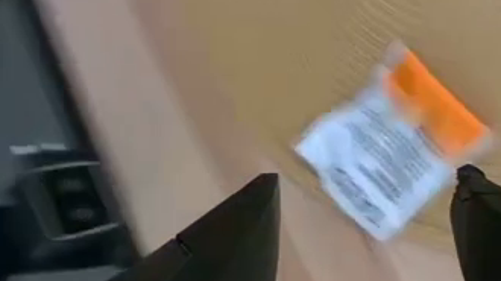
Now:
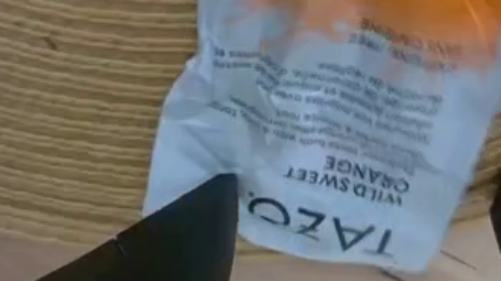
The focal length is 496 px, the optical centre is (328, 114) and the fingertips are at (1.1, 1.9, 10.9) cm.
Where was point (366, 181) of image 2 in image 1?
[386, 185]
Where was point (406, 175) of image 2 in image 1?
[402, 190]
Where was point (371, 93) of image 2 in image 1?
[408, 151]
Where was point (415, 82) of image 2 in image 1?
[426, 155]
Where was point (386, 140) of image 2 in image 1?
[403, 172]
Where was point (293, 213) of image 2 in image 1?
[349, 183]
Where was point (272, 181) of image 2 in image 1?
[350, 165]
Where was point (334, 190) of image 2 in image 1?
[371, 182]
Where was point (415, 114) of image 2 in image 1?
[419, 167]
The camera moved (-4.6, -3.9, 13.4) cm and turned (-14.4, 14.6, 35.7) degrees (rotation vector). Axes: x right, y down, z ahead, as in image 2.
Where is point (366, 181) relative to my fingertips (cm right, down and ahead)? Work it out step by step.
Match in image 1: (386, 185)
Lens distortion: small
With the camera's turn undone = (386, 185) rotated by (14.4, -14.6, -35.7) degrees = (259, 58)
Parallax in y = 58 - 181 = -123 px
Pixels from centre = 58 - 114 = -56 px
Depth = (focal length · move down - pixels from centre · move ahead) / parallax = (496 · (-3.9) - (-56) · 13.4) / (-123) = (-1934.4 - (-750.4)) / (-123) = -1184 / (-123) = 9.6 cm
Right of the camera = (x - centre x) · depth / focal length = (366 - 328) · 9.6 / 496 = 0.7 cm
Down from the camera = (y - centre y) · depth / focal length = (181 - 114) · 9.6 / 496 = 1.3 cm
From the fingertips = (right, down, depth) - fingertips = (0.7, 1.3, 9.6) - (1.1, 1.9, 10.9) = (-0.4, -0.6, -1.3) cm
Between the fingers? yes
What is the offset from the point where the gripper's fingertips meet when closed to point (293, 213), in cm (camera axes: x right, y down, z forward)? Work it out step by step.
Match in image 1: (349, 183)
Lens distortion: small
With the camera's turn undone = (349, 183) rotated by (14.4, -14.6, -35.7) degrees = (228, 79)
Parallax in y = 79 - 213 = -134 px
Pixels from centre = 79 - 114 = -35 px
Depth = (focal length · move down - pixels from centre · move ahead) / parallax = (496 · (-3.9) - (-35) · 13.4) / (-134) = (-1934.4 - (-469)) / (-134) = -1465.4 / (-134) = 10.9 cm
Right of the camera = (x - centre x) · depth / focal length = (293 - 328) · 10.9 / 496 = -0.8 cm
Down from the camera = (y - centre y) · depth / focal length = (213 - 114) · 10.9 / 496 = 2.2 cm
From the fingertips = (right, down, depth) - fingertips = (-0.8, 2.2, 10.9) - (1.1, 1.9, 10.9) = (-1.9, 0.3, 0.0) cm
Between the fingers? yes
